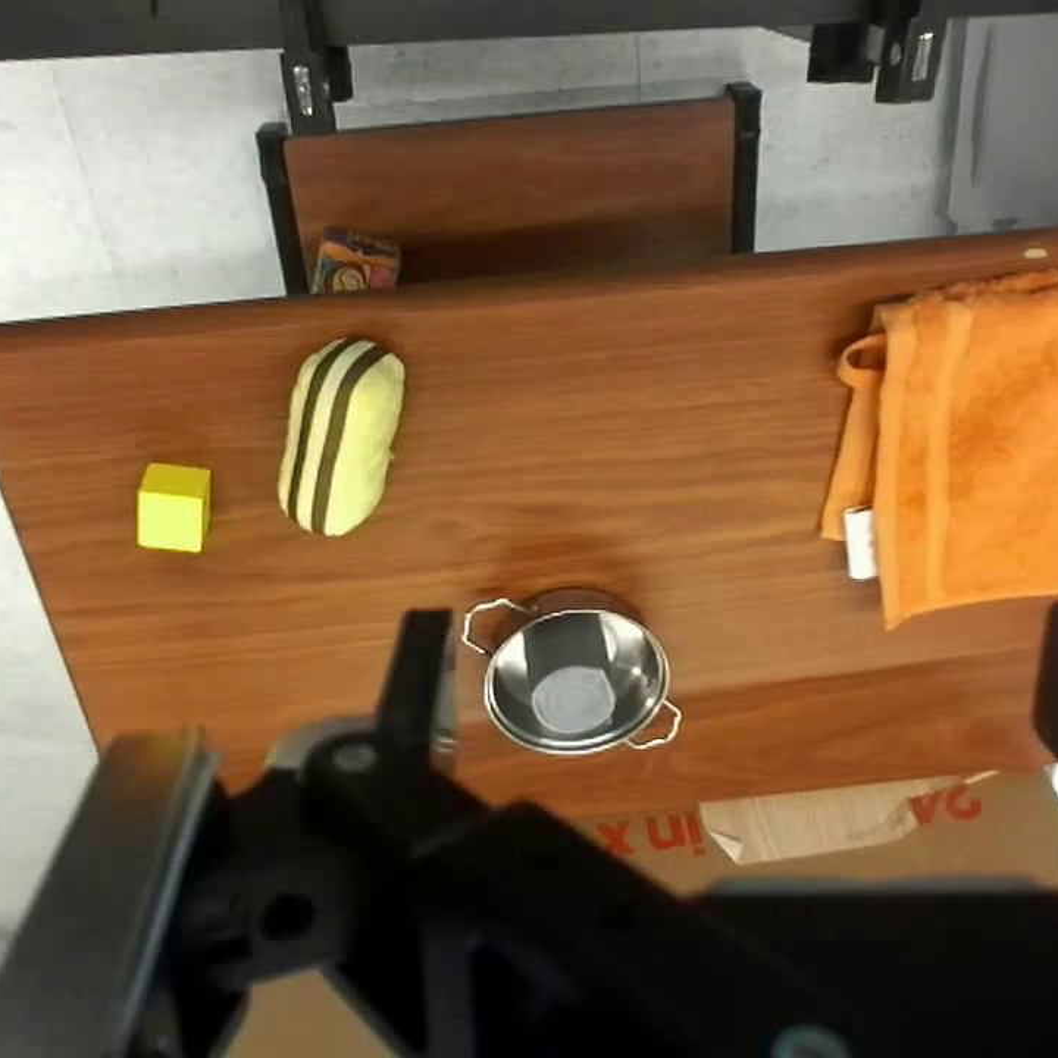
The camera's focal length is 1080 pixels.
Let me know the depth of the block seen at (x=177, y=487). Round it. 51 centimetres
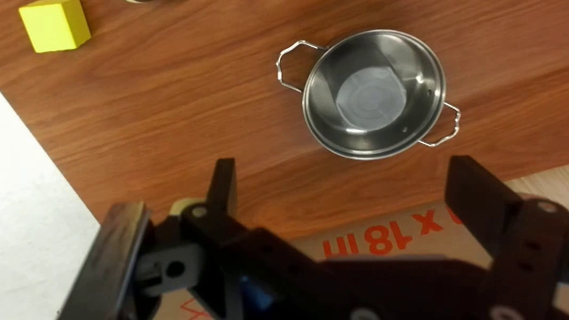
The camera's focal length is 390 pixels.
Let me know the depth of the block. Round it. 26 centimetres
